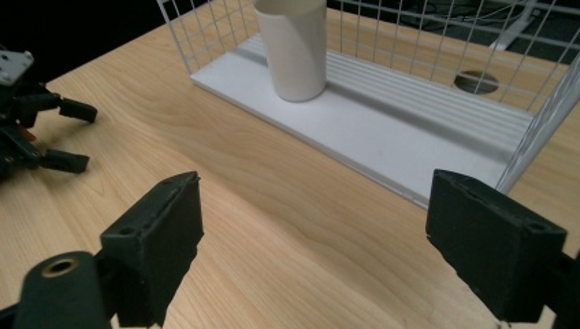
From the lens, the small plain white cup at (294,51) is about 30 centimeters away.
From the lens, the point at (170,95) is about 42 centimeters away.
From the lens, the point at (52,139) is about 40 centimeters away.
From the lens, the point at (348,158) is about 29 centimeters away.
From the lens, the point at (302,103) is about 35 centimeters away.
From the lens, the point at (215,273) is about 25 centimeters away.
